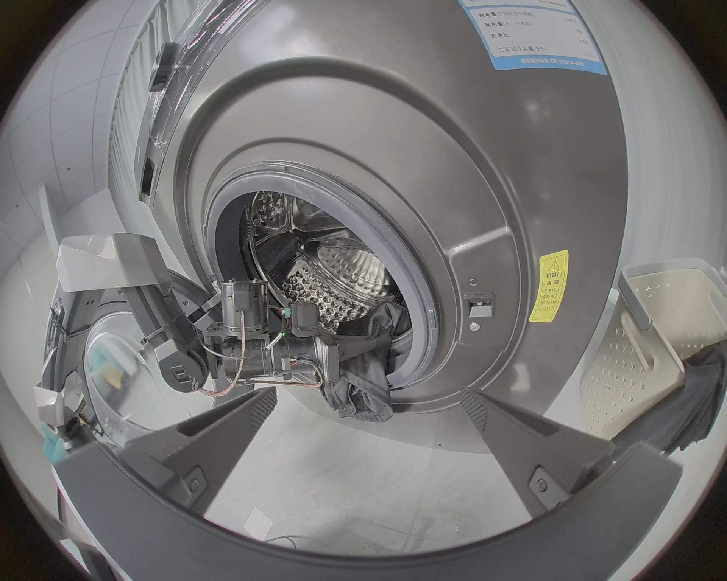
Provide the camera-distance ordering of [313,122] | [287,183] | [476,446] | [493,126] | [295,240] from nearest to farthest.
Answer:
[493,126]
[313,122]
[287,183]
[476,446]
[295,240]

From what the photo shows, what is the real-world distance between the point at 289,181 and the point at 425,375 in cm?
23.0

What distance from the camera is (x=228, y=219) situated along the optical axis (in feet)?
0.675

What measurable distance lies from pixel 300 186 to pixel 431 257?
0.103m

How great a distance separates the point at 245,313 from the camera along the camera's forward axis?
0.185 m

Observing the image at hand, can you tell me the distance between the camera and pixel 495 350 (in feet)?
0.477

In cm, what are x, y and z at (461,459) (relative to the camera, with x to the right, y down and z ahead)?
(23.0, 40.4, 34.6)

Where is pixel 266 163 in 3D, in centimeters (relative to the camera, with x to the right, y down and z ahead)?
(-7.4, -9.6, 12.4)

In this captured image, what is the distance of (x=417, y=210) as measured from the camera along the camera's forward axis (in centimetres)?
11.1

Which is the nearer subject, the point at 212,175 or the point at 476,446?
the point at 212,175

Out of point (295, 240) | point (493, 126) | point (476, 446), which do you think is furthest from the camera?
point (295, 240)

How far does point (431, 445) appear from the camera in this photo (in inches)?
14.69

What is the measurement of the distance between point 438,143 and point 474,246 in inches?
2.42

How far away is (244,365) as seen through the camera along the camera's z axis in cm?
18.9

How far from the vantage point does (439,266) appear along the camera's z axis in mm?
129

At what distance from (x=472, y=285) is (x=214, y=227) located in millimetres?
271

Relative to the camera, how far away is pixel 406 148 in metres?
0.089

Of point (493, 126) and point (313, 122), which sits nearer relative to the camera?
point (493, 126)

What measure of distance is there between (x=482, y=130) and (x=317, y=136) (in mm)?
93

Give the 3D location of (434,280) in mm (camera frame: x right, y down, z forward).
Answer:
(50, -7, 136)

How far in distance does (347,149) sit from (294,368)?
0.723 ft

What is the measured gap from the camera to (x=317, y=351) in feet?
0.718

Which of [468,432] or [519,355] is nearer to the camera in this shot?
[519,355]
